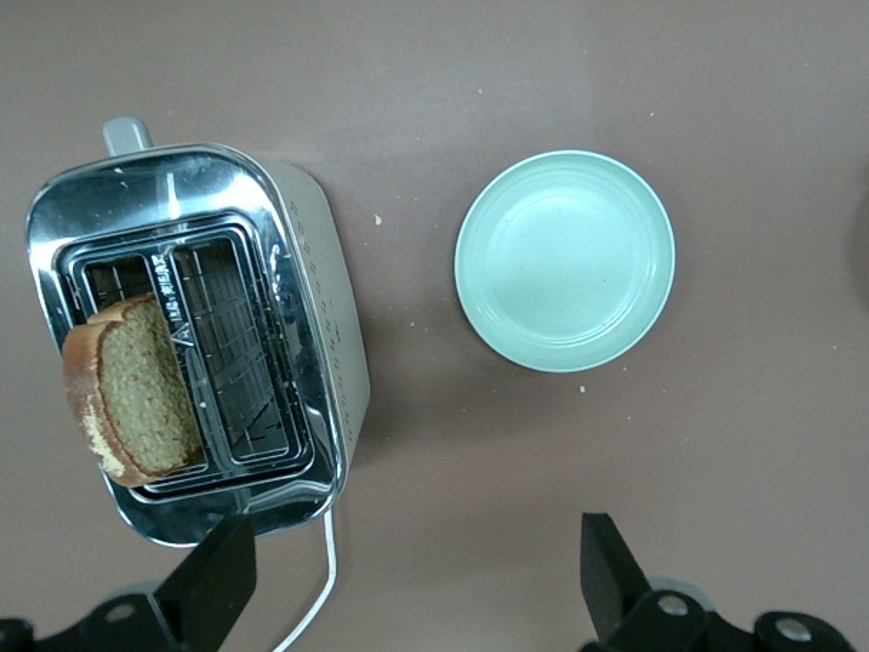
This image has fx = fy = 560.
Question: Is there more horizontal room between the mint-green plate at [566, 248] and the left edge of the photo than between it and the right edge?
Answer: yes

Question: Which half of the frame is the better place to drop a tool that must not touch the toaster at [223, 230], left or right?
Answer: right

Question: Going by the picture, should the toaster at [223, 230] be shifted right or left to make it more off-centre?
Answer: left

